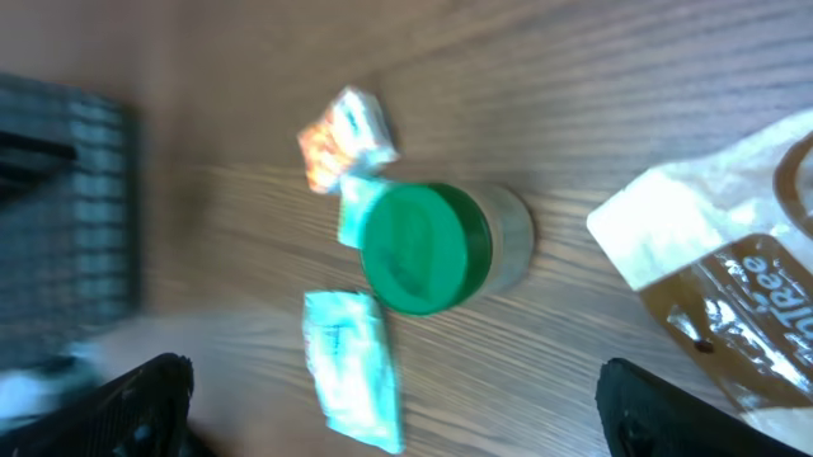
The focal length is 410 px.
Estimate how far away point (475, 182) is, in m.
0.267
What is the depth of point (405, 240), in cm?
20.1
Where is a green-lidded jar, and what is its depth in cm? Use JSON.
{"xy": [436, 262], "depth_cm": 19.1}
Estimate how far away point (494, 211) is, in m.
0.210
